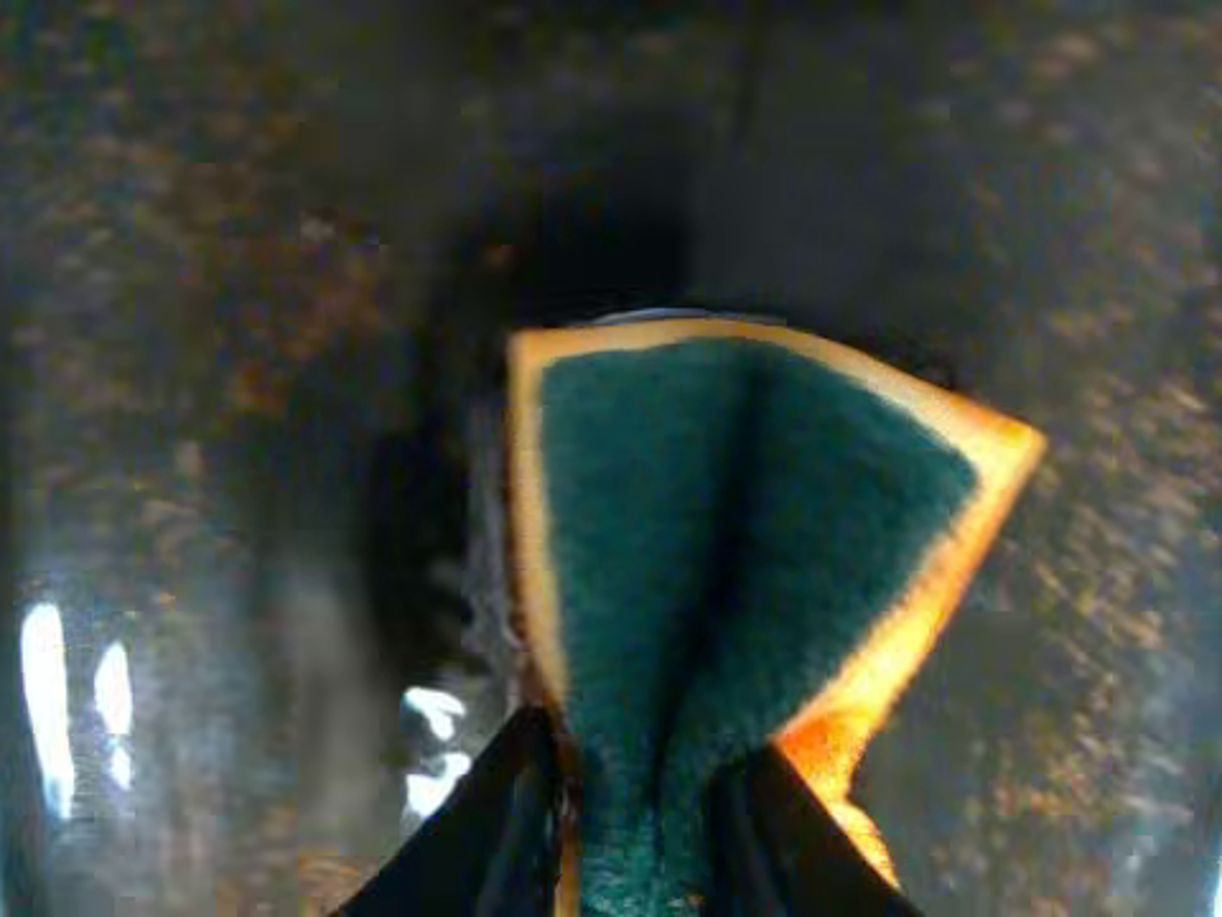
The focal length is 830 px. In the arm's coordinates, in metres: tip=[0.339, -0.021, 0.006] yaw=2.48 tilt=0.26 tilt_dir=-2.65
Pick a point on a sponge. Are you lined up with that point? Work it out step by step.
Sponge: pixel (762, 487)
Spot straight below the gripper: (621, 752)
Offset right in the image ≈ 0.015 m
Offset up in the image ≈ 0.032 m
Image right, in the arm's axes = (cos(yaw), sin(yaw)) = (cos(2.48), sin(2.48)) = (-0.789, 0.614)
Image up, in the arm's axes = (-sin(yaw), cos(yaw)) = (-0.614, -0.789)
Move = offset right · image right + offset up · image up = 0.015 · (-0.789, 0.614) + 0.032 · (-0.614, -0.789) = (-0.031, -0.016) m
New position = tip + move = (0.339, -0.021) + (-0.031, -0.016) = (0.308, -0.037) m
Length of the move = √((-0.031)² + (-0.016)²) = 0.035 m
Lined up (within 0.02 m)? 0.035 ≥ 0.02, so no
